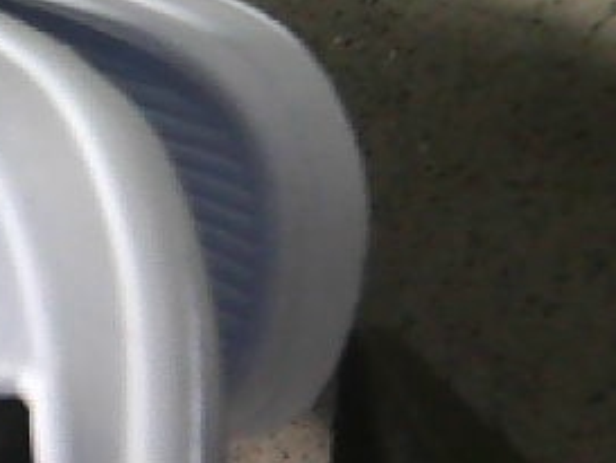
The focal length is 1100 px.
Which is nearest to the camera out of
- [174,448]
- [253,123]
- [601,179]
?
[174,448]

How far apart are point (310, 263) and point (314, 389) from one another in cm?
1.9

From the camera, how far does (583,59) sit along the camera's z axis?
235mm

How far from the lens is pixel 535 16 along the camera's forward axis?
0.249 m

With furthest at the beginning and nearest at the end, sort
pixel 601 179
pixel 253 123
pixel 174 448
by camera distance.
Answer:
pixel 601 179, pixel 253 123, pixel 174 448

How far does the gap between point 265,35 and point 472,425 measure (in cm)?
7.1

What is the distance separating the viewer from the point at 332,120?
151 mm

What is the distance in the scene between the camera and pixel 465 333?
0.785 ft

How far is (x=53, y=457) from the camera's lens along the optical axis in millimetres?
94

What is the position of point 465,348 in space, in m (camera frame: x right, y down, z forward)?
(0.032, 0.024, 0.238)

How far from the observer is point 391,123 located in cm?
27.4

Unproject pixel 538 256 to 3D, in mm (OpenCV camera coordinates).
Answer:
(46, 5, 231)

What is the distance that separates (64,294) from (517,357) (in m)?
0.146

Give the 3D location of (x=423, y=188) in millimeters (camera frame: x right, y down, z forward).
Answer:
(26, -10, 260)

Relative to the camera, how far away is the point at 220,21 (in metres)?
0.146

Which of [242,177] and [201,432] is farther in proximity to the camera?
[242,177]

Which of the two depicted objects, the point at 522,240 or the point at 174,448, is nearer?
the point at 174,448

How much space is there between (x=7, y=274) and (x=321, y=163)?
57 millimetres

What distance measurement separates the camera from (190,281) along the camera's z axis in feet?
0.328

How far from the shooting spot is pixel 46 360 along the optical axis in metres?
0.096
